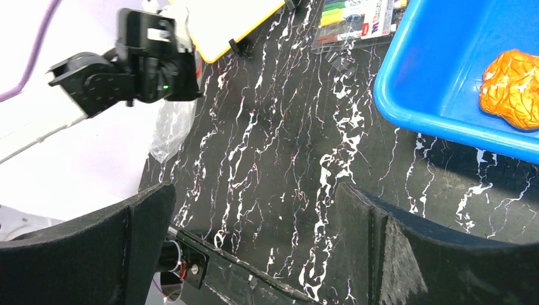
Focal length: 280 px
Question: Compared with the jaws, is the orange fruit seen at <511, 89> on the left or the right?
Answer: Right.

Question: Quick one: depth of the orange fruit seen at <511, 89>?
Answer: About 28.6cm.

